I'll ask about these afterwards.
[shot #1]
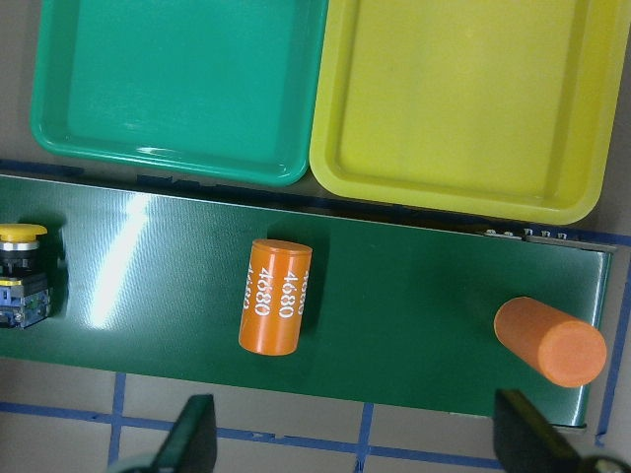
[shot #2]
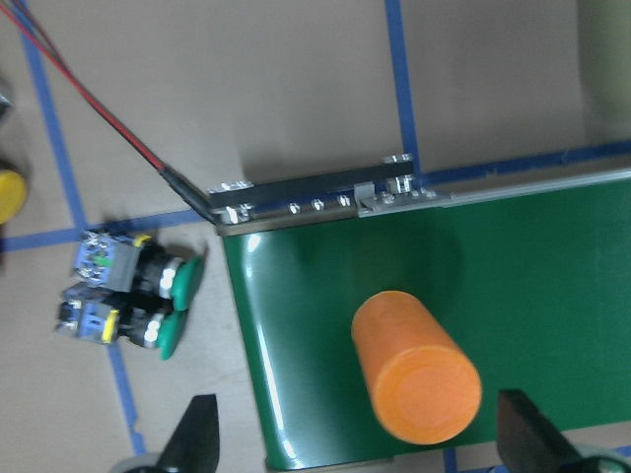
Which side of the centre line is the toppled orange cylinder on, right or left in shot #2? right
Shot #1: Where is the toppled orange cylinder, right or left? right
